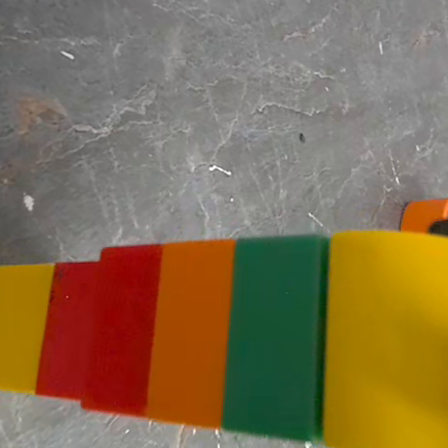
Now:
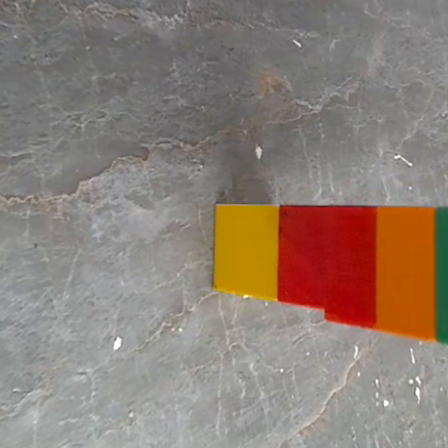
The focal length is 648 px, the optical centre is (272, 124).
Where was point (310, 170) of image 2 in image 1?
[104, 208]
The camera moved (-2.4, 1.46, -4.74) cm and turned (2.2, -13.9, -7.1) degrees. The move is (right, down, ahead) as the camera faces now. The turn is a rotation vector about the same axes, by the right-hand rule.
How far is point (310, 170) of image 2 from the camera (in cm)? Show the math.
Match in image 1: (104, 208)
Lens distortion: small, but non-square pixels can throw off triangulation
Depth by eye ≈ 29.5 cm
